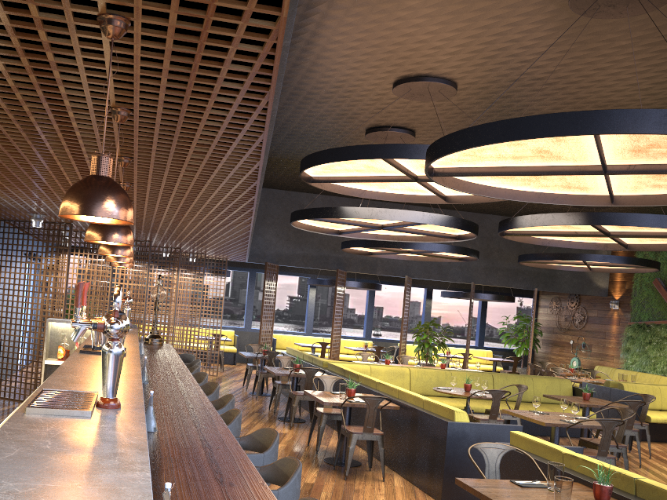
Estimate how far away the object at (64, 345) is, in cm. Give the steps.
Edge pixels: (65, 333), (62, 361)
Actual span ≈ 31.8 cm
Span in pixels = √((65 − 62)² + (361 − 333)²) = 28 px
Focal length ≈ 700 px
Depth = focal length × actual span ÷ span in pixels = 700 × 31.8 ÷ 28 = 795.0 cm
